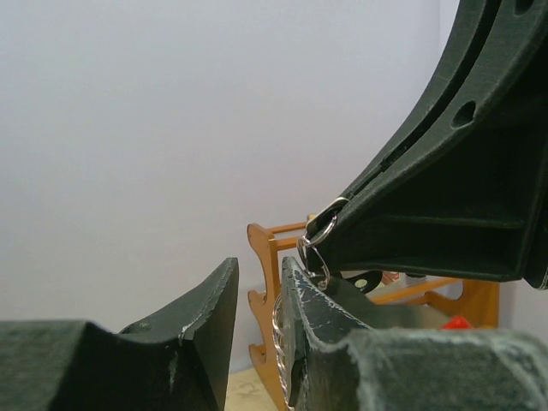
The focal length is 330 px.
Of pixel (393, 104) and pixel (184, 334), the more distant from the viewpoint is pixel (393, 104).
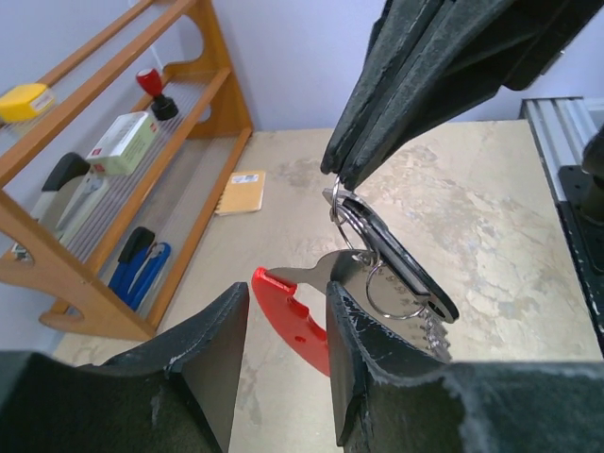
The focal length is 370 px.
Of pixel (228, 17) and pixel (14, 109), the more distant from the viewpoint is pixel (228, 17).
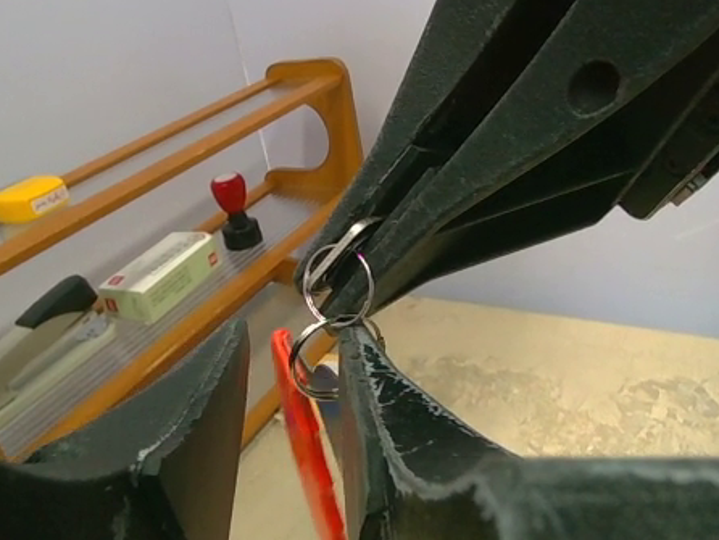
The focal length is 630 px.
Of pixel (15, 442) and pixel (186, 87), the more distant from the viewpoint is pixel (186, 87).
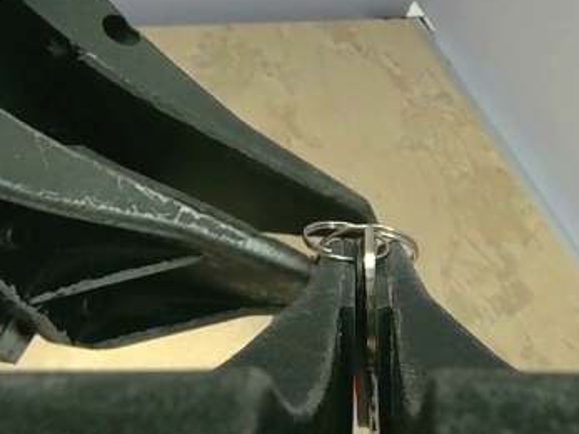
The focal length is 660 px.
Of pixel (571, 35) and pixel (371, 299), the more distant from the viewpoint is pixel (571, 35).
